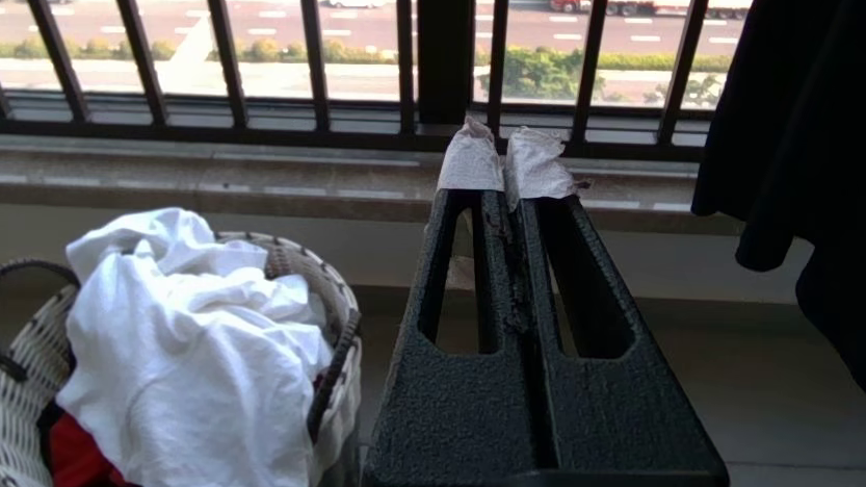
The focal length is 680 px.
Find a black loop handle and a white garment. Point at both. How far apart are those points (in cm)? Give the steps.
Black loop handle: at (350, 324), depth ≈ 67.0 cm
White garment: at (198, 339), depth ≈ 66.2 cm
Gap across the image ≈ 14.9 cm
Depth gap = 67.0 - 66.2 = 0.8 cm
Total distance = √(gap across the image² + depth gap²) = √(14.9² + 0.8²) = 14.9 cm
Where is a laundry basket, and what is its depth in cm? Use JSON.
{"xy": [31, 373], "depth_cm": 75.4}
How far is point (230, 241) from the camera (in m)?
0.85
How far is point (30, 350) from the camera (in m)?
0.76
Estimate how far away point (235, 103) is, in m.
1.03
